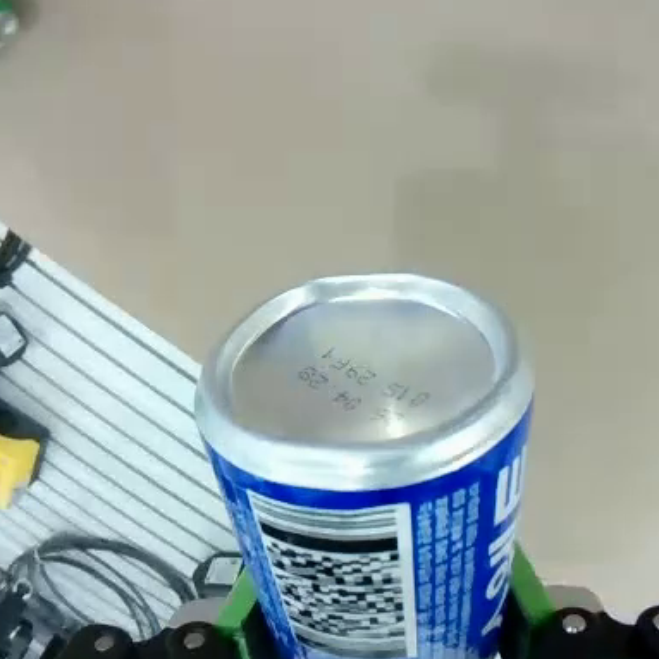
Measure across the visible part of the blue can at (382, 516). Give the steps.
Real size ~ 4.3 cm
Endpoints: (232, 526), (520, 507)
Apparent size = sqrt((520 - 232)**2 + (526 - 507)**2) = 289 px
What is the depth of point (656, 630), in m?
0.089
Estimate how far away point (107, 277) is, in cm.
23.0
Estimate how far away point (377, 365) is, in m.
0.086
